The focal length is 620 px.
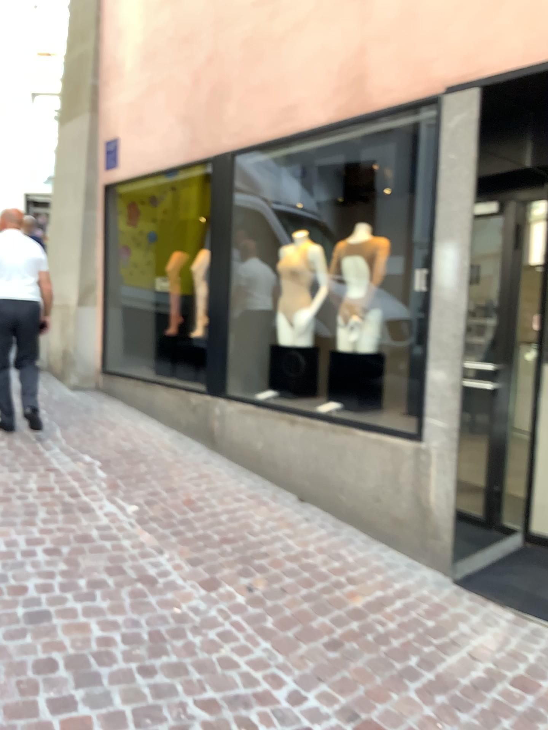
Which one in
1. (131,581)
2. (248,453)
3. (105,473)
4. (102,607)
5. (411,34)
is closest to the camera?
(102,607)

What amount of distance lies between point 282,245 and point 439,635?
2948 millimetres

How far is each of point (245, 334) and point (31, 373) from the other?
164cm

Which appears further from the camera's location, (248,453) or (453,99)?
(248,453)

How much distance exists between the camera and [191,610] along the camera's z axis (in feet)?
8.69

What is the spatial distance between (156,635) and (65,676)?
1.30ft

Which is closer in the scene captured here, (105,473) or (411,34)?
(411,34)

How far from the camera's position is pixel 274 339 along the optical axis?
15.8 feet

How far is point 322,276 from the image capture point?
4660 mm

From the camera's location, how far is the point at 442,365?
3.23m

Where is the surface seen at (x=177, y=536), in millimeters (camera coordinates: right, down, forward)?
(-528, 932, 3314)

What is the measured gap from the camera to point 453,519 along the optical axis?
3906 millimetres

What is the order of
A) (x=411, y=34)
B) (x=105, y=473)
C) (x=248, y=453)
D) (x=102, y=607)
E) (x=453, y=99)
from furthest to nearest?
(x=248, y=453), (x=105, y=473), (x=411, y=34), (x=453, y=99), (x=102, y=607)

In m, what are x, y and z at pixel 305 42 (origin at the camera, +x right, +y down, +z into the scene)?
(0.19, -2.03, 3.91)

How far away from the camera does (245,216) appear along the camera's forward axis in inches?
186

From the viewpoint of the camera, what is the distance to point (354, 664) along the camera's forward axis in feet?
8.00

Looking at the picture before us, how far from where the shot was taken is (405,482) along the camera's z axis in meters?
3.41

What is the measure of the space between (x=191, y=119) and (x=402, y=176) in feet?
5.76

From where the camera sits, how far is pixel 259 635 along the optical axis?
2.54 meters

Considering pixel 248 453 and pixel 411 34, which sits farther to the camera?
pixel 248 453

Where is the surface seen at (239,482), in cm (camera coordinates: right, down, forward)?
(-24, 81, 419)

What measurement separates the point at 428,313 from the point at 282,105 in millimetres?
1770

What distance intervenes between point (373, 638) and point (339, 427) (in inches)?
56.0
